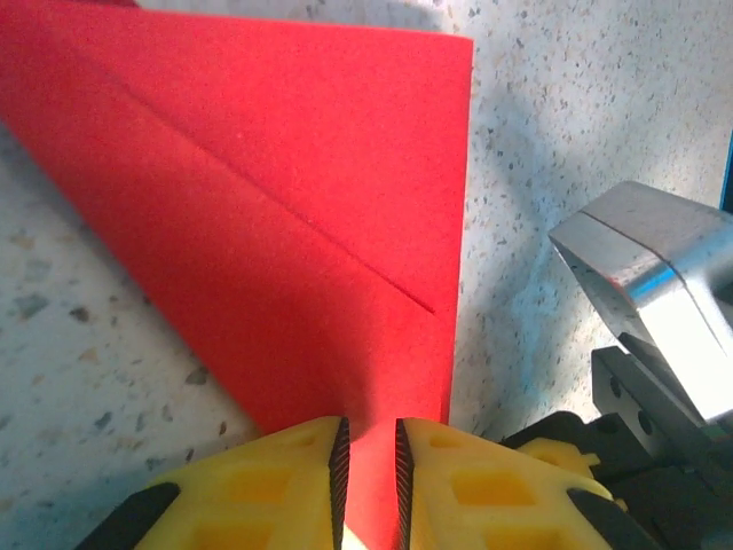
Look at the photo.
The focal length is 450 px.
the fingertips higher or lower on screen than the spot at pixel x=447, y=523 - Higher.
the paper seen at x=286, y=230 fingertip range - 4.9 centimetres.
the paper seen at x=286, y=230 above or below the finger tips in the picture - Above.
